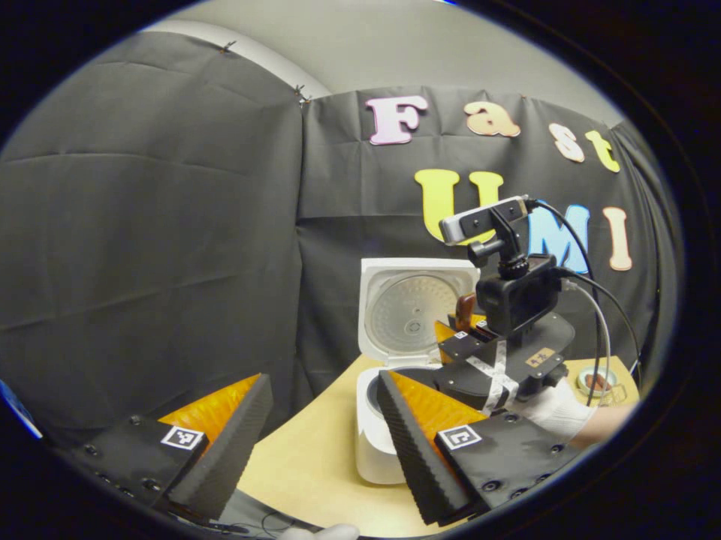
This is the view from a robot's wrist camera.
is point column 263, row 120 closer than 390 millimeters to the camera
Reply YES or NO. NO
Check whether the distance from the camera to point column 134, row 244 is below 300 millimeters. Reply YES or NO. NO
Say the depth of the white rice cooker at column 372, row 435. About 285 millimeters
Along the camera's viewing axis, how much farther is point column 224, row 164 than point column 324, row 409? About 175 millimeters
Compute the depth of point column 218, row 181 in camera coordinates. About 674 millimeters
